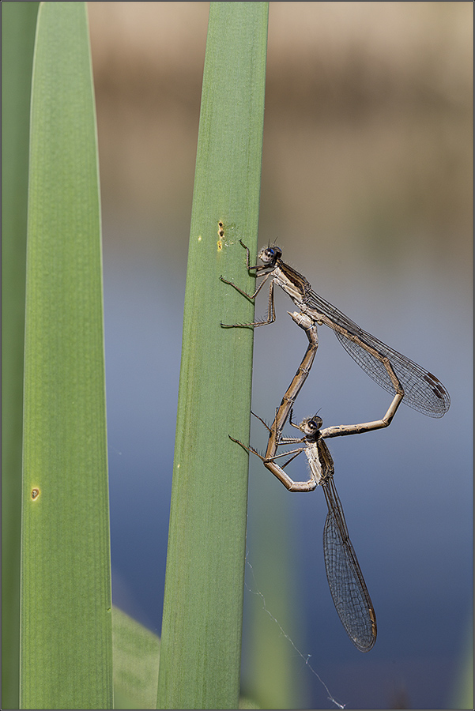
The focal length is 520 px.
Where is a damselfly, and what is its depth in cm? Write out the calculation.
Position in the image: (322, 475)
Edge pixels: (292, 314), (363, 651)
Size in the image = √((363 - 292)² + (651 - 314)²) = 344 px
Real size ≈ 4.0 cm
Distance from the camera = focal length × real size / size in the image = 520 × 4.0 / 344 = 6.0 cm
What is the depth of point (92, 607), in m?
0.035
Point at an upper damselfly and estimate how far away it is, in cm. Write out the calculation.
Position in the image: (349, 336)
Edge pixels: (242, 244), (447, 408)
Size in the image = √((447 - 242)² + (408 - 244)²) = 263 px
Real size ≈ 3.3 cm
Distance from the camera = focal length × real size / size in the image = 520 × 3.3 / 263 = 6.5 cm
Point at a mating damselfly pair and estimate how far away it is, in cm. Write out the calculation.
Position in the image: (313, 430)
Edge pixels: (278, 247), (363, 648)
Size in the image = √((363 - 278)² + (648 - 247)²) = 410 px
Real size ≈ 4.8 cm
Distance from the camera = focal length × real size / size in the image = 520 × 4.8 / 410 = 6.1 cm
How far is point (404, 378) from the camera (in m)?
0.066
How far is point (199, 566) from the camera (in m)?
0.035
